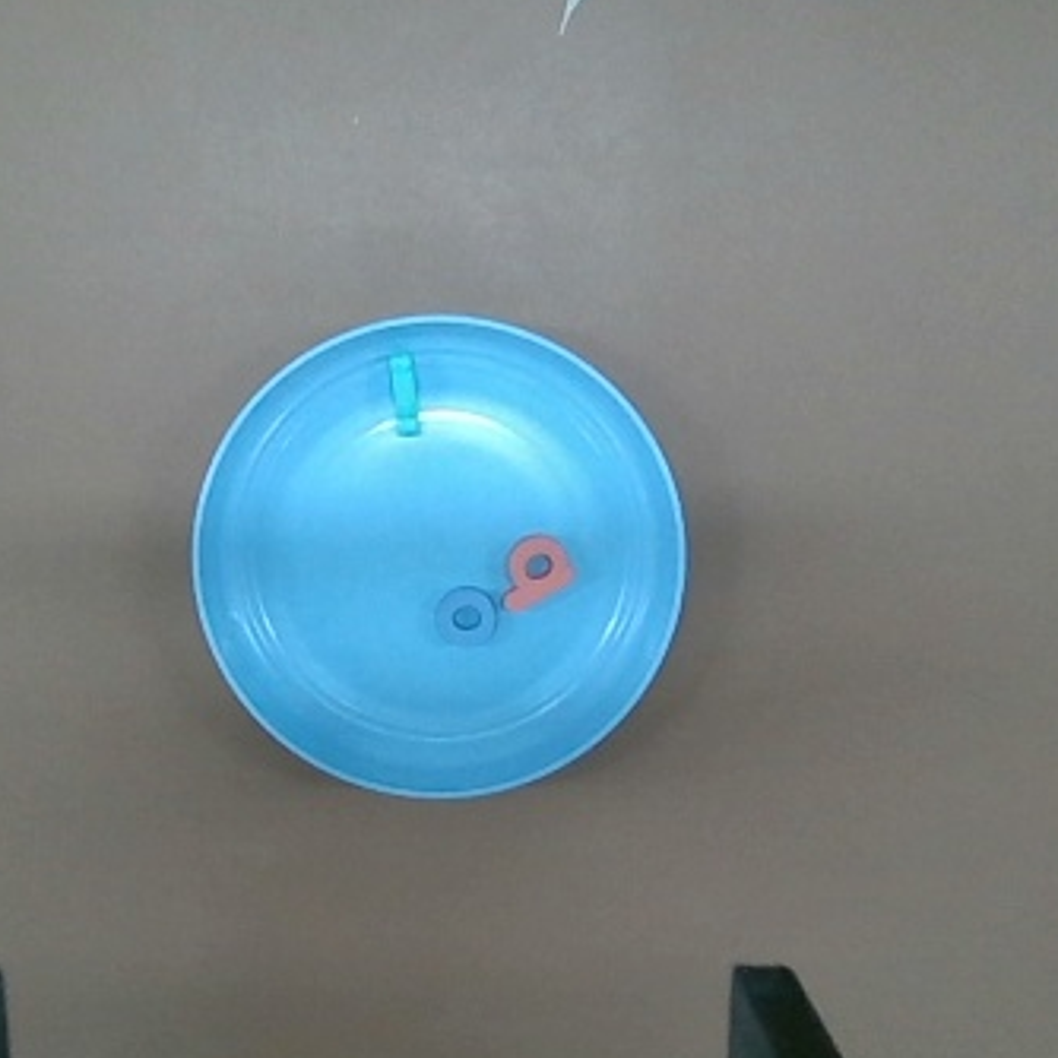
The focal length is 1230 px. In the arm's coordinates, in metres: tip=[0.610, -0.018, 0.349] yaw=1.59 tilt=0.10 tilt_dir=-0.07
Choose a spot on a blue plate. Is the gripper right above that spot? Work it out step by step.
Blue plate: at (435, 524)
Spot straight below the gripper: (432, 518)
Gap right in the image ≈ 0.001 m
Gap up in the image ≈ -0.003 m
Image right, in the arm's axes = (cos(yaw), sin(yaw)) = (cos(1.59), sin(1.59)) = (-0.019, 1.000)
Image up, in the arm's axes = (-sin(yaw), cos(yaw)) = (-1.000, -0.019)
Move = gap right × image right + gap up × image up = 0.001 × (-0.019, 1.000) + (-0.003) × (-1.000, -0.019) = (0.003, 0.001) m
Goal = tip + move = (0.610, -0.018) + (0.003, 0.001) = (0.613, -0.017) m
Length of the move = √(0.003² + 0.001²) = 0.003 m
Lined up (within 0.02 m)? 0.003 < 0.02, so yes
